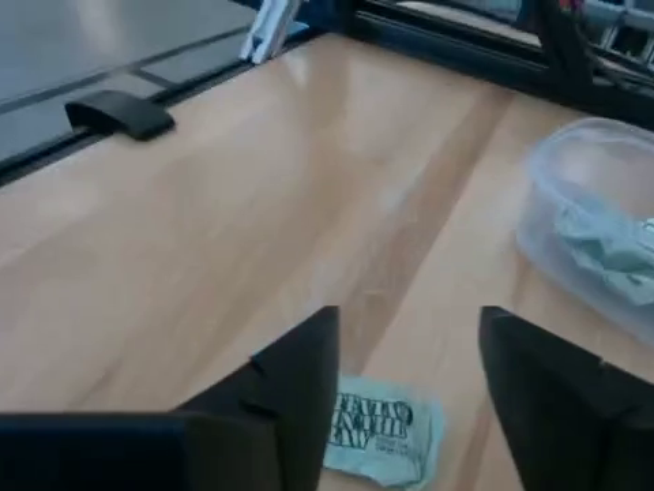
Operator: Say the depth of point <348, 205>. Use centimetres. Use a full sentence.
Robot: The distance from the camera to point <348, 205> is 22.6cm.
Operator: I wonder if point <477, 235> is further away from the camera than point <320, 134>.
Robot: nope
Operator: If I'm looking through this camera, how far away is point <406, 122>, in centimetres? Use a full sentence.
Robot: In camera coordinates, point <406, 122> has a depth of 30.2cm.
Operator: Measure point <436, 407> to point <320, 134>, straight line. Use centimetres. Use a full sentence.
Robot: Point <320, 134> lies at a distance from point <436, 407> of about 18.5cm.
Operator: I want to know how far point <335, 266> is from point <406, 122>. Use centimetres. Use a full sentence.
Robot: A string stretched from point <335, 266> to point <406, 122> would measure 15.3cm.
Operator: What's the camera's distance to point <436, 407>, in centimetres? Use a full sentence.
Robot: Point <436, 407> sits 14.7cm from the camera.
